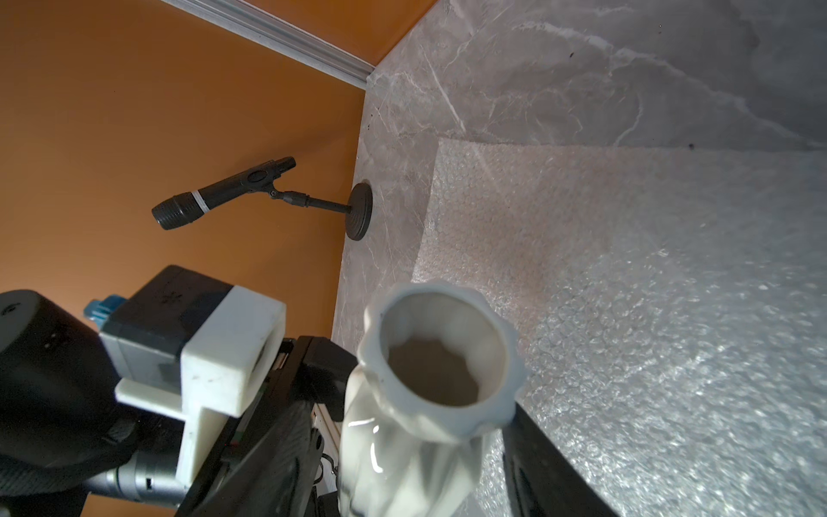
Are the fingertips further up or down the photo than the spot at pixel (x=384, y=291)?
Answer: down
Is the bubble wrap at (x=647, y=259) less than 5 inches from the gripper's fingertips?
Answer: no
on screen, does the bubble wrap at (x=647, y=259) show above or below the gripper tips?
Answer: above
